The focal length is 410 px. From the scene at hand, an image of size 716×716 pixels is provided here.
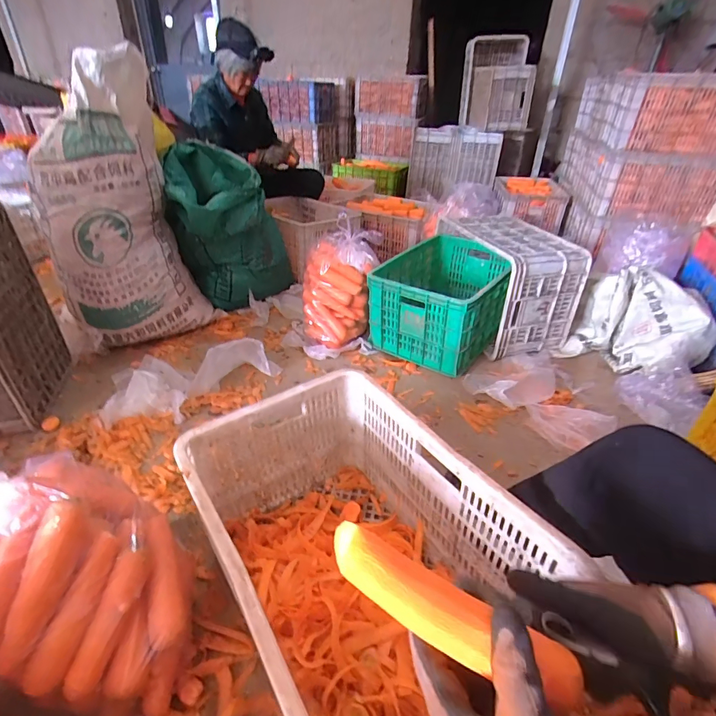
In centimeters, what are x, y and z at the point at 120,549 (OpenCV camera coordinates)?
(-33.3, 26.9, 57.4)

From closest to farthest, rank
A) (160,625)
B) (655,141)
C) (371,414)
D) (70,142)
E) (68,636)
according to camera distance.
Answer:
(68,636) → (160,625) → (371,414) → (70,142) → (655,141)

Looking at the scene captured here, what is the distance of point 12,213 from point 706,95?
9.811ft

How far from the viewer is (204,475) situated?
70.6 centimetres

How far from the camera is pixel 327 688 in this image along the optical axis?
0.56 metres

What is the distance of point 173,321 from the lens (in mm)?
1351

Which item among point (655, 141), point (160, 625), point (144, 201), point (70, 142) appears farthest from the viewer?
point (655, 141)

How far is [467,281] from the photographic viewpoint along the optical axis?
1.57m

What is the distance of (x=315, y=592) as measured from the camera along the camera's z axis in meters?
0.65

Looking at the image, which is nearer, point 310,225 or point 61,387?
point 61,387

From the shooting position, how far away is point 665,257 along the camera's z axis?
129.7 centimetres

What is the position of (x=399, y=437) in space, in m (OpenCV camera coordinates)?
(0.073, 0.139, 0.719)

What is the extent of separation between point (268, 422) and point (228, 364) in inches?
19.17

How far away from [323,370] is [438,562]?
2.198ft

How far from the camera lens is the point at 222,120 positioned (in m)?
1.77

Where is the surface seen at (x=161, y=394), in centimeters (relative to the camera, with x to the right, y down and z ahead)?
(-52.7, 9.8, 109.6)

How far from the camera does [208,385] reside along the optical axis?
3.800 feet

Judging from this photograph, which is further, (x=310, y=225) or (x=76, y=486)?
(x=310, y=225)

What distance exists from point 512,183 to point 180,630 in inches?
103.32

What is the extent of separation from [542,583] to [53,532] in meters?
0.57

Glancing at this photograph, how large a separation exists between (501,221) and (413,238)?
492 mm

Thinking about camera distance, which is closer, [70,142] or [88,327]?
[70,142]

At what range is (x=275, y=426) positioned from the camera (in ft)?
2.46
